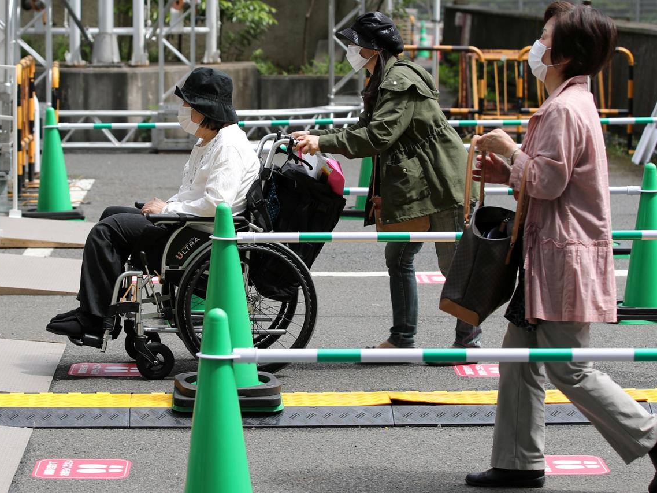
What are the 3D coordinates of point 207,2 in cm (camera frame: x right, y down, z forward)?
(-174, -352, 3119)

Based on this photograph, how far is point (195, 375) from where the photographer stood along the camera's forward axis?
9.38 m

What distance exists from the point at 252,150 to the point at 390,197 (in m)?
0.71

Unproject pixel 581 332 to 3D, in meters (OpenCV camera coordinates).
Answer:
(0.85, 0.29, 7.28)

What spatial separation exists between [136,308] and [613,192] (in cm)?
490

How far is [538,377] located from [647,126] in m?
18.6

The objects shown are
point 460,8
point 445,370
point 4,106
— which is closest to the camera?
point 445,370

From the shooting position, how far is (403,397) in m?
9.63

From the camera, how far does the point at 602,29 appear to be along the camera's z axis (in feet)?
22.9

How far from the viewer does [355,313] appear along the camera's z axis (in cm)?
1310

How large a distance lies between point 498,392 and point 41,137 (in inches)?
803

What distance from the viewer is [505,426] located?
7.60m

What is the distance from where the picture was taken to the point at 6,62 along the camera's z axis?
20555mm

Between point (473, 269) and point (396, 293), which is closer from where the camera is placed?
point (473, 269)

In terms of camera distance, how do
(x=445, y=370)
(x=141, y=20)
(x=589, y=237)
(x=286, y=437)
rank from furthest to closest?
(x=141, y=20) > (x=445, y=370) > (x=286, y=437) > (x=589, y=237)

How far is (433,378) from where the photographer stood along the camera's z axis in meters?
10.5

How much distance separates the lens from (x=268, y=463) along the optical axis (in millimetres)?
8282

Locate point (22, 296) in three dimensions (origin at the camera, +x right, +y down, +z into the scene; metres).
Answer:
(-1.93, 0.31, 13.61)

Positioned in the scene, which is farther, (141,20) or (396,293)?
(141,20)

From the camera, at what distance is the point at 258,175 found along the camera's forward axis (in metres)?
10.2

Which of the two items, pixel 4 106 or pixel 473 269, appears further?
pixel 4 106

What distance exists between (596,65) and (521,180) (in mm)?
466

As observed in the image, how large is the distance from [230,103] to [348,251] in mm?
6636
